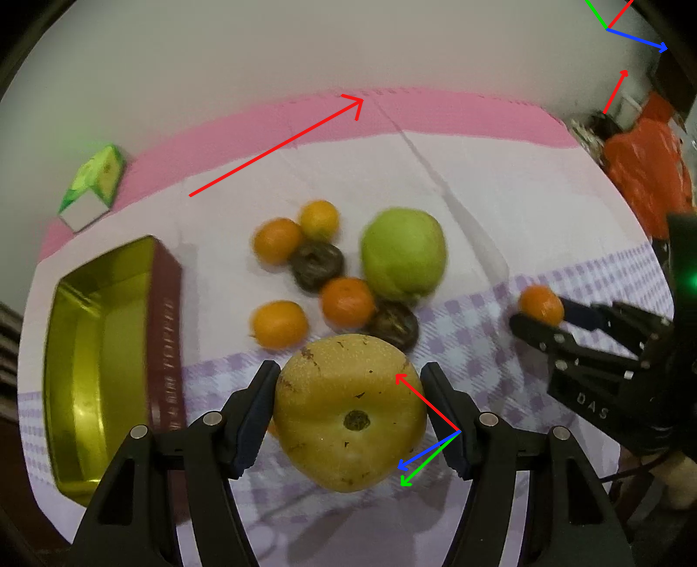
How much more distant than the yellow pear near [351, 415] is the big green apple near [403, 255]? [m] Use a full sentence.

Measured from the camera, the big green apple near [403, 255] sits behind the yellow pear near [351, 415] by 0.076 metres.

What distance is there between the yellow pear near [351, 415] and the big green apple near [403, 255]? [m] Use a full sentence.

As the crow flies, the yellow pear near [351, 415] to the big green apple near [403, 255] is 0.108 metres.

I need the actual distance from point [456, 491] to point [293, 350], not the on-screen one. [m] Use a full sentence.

A string stretched from point [456, 491] to point [293, 350] would measure 0.166 metres.

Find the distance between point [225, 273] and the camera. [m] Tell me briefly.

Measured from the camera, point [225, 273] is 0.222 metres away.

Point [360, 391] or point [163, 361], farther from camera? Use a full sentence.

Of the two, point [360, 391] and point [163, 361], the farther is point [163, 361].

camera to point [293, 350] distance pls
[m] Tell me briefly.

The distance between the lens and point [293, 350] is 0.194 metres.

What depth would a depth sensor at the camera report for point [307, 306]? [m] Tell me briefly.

The range from the camera to point [307, 306] is 0.209 metres.

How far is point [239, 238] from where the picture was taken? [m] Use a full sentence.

Relative to the camera, point [239, 238] sits at a depth of 0.238 metres.

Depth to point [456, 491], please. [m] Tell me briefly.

From the lens, point [456, 491] is about 0.147 metres away.

